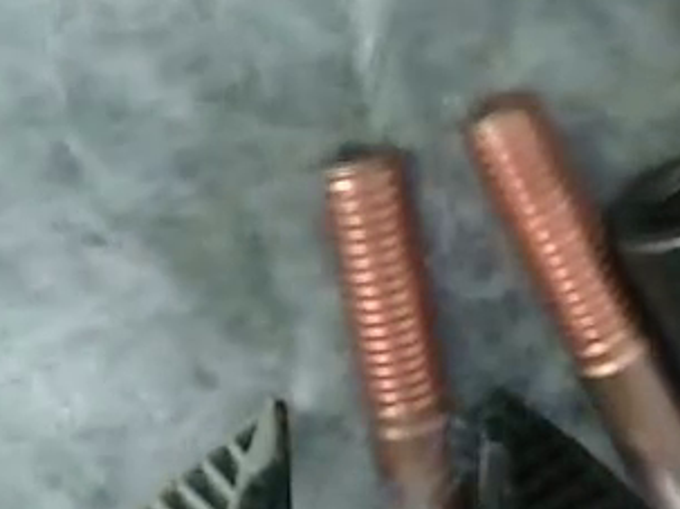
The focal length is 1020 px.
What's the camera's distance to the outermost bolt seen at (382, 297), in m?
About 0.11m.
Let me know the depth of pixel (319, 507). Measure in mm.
Depth: 124mm.
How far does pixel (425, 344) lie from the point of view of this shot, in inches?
4in.
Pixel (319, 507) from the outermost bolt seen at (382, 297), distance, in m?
It's about 0.03m.
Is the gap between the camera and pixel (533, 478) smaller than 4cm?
no
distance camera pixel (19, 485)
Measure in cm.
About 13cm from the camera.
